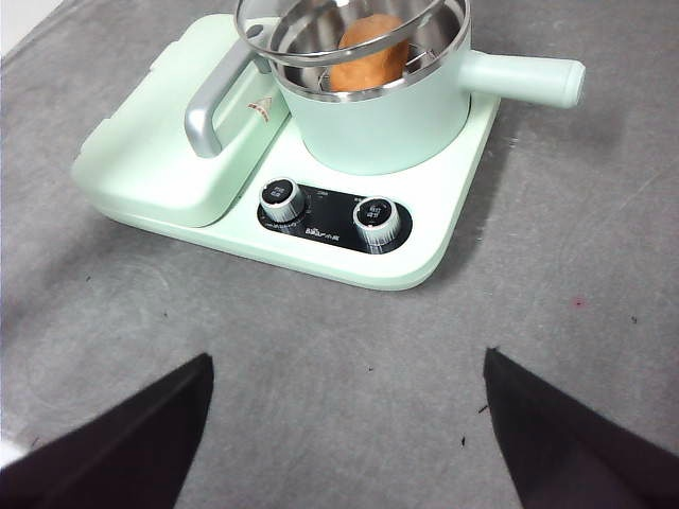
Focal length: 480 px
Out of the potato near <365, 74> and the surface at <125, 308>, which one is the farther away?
Given the potato near <365, 74> and the surface at <125, 308>, the farther one from the lens is the surface at <125, 308>.
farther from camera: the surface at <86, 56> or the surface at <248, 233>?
As for the surface at <86, 56> and the surface at <248, 233>, the farther away is the surface at <86, 56>.
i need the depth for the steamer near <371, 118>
From the lens, the steamer near <371, 118> is about 34.5 cm away.
